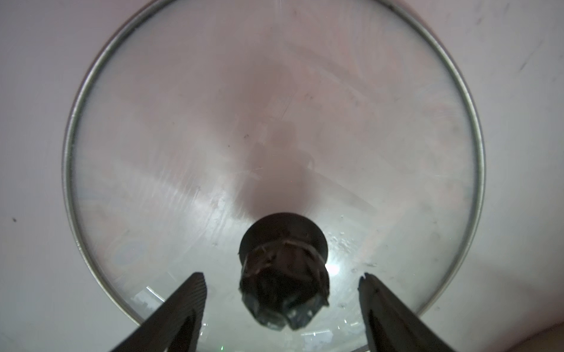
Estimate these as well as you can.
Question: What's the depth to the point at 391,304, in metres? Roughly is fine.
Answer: Around 0.07 m.

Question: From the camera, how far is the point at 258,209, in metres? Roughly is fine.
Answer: 0.12 m.

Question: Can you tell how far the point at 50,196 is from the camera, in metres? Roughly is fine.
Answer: Roughly 0.12 m from the viewpoint.

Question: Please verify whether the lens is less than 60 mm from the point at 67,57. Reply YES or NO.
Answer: NO

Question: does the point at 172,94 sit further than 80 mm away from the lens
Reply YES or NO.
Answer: YES

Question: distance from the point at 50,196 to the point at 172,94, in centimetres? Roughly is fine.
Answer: That's roughly 10 cm.

